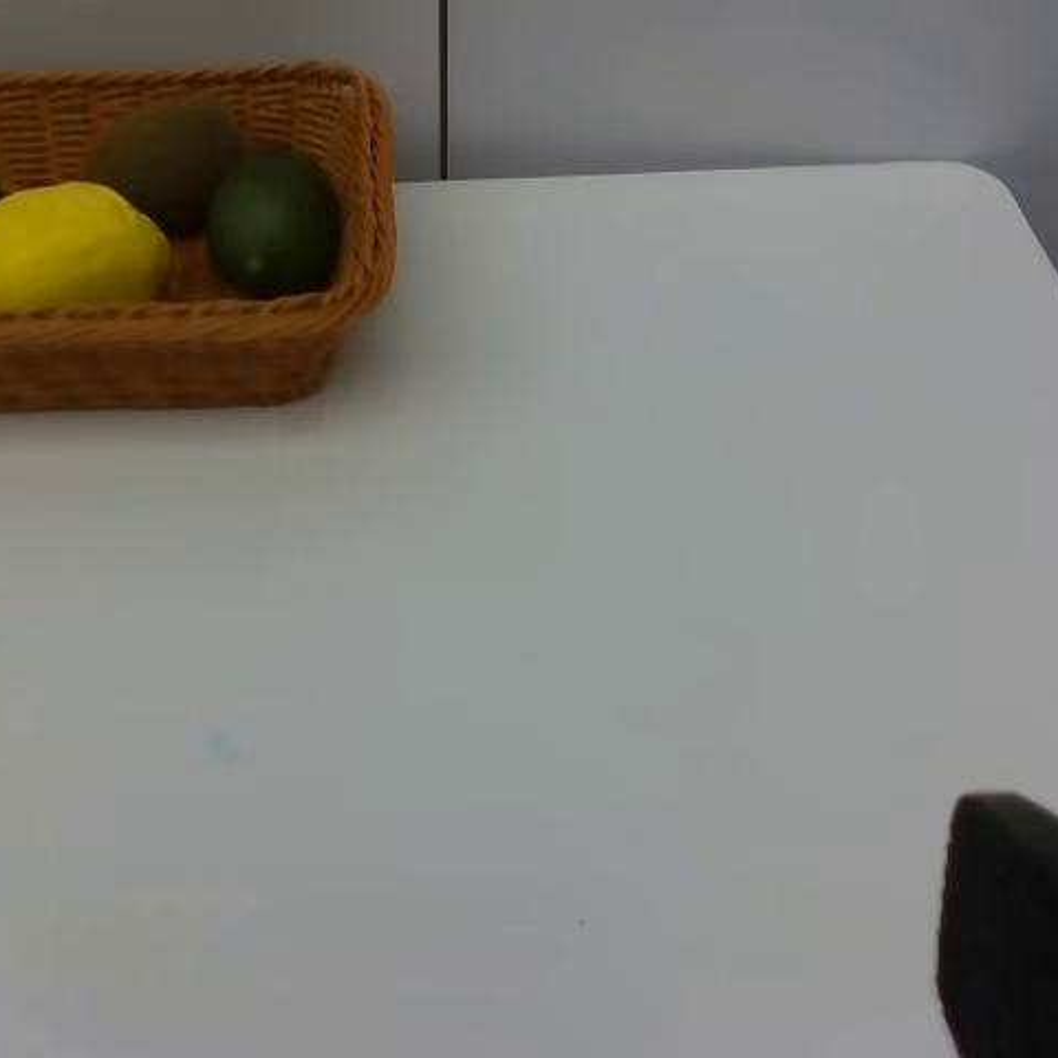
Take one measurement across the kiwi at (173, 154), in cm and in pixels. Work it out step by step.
True size ≈ 5.7 cm
Endpoints: (121, 117), (217, 185)
Apparent size = √((217 − 121)² + (185 − 117)²) = 118 px
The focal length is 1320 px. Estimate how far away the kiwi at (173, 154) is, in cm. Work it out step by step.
Distance = focal length × true size ÷ apparent size = 1320 × 5.7 ÷ 118 = 63.8 cm
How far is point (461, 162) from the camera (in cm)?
72.3
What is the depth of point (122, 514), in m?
0.524
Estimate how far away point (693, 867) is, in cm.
41.0
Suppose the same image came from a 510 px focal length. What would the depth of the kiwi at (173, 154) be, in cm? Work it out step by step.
Distance = focal length × true size ÷ apparent size = 510 × 5.7 ÷ 118 = 24.6 cm
